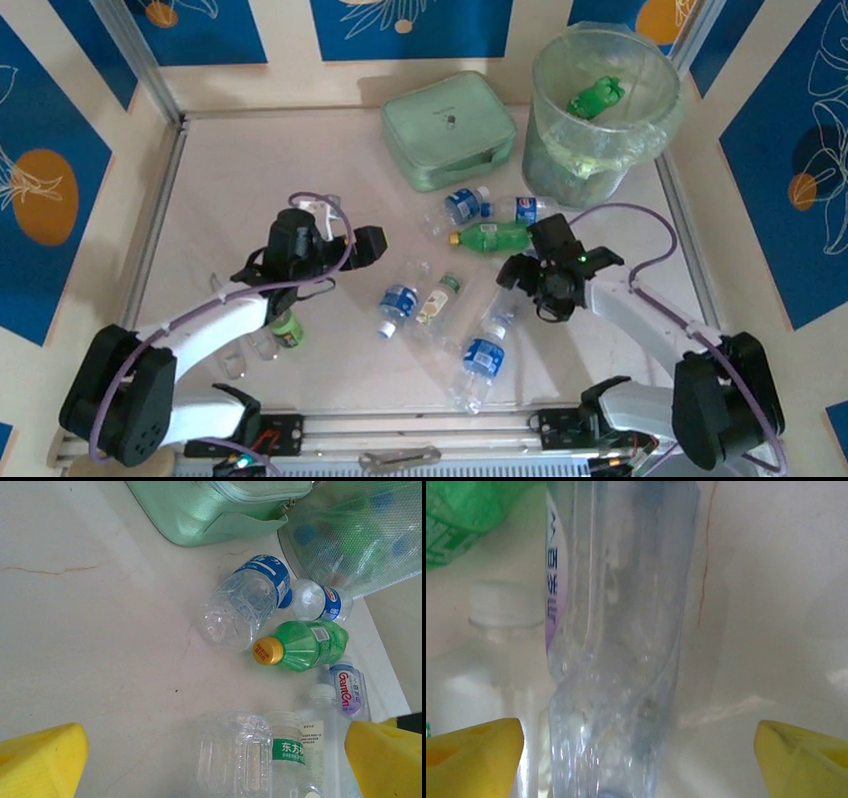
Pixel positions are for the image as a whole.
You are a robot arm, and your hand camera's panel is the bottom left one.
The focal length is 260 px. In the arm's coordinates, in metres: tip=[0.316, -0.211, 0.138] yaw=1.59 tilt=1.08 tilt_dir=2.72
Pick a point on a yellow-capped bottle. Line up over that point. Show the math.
Yellow-capped bottle: at (299, 643)
Going straight down, the gripper lands at: (106, 754)
Error right in the picture ≈ 0.170 m
Error up in the picture ≈ 0.113 m
Picture right, in the arm's axes = (cos(yaw), sin(yaw)) = (cos(1.59), sin(1.59)) = (-0.019, 1.000)
Picture up, in the arm's axes = (-sin(yaw), cos(yaw)) = (-1.000, -0.019)
Move = error right × picture right + error up × picture up = 0.170 × (-0.019, 1.000) + 0.113 × (-1.000, -0.019) = (-0.116, 0.168) m
Target = tip + move = (0.316, -0.211) + (-0.116, 0.168) = (0.200, -0.043) m
Distance to move = √((-0.116)² + 0.168²) = 0.204 m
Lined up already (within 0.02 m)? 0.204 ≥ 0.02, so no
